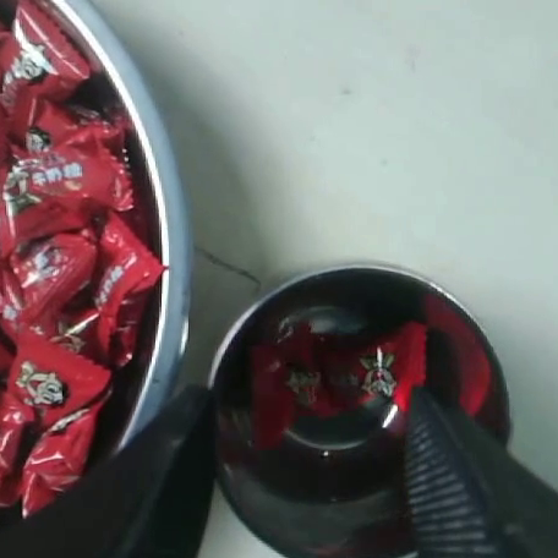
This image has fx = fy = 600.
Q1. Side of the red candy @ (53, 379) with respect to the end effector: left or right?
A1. Left

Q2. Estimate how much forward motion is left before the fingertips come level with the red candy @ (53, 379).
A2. 5.5 cm

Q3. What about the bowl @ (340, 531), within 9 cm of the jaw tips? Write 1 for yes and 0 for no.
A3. 1

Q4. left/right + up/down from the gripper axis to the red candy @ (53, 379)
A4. 7.6 cm to the left; 2.1 cm down

